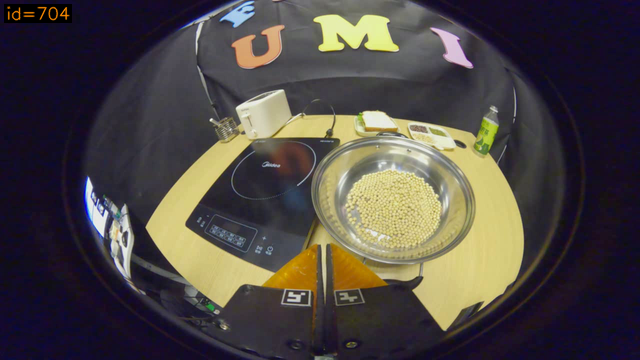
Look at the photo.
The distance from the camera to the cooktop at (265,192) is 0.282 m.
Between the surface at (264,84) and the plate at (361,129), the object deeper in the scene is the surface at (264,84).
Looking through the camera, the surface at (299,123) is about 0.619 m away.
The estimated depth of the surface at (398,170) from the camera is 0.315 m.
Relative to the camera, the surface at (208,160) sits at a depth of 0.507 m.
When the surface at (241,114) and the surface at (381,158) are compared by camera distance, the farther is the surface at (241,114).
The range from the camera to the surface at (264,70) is 0.570 m.
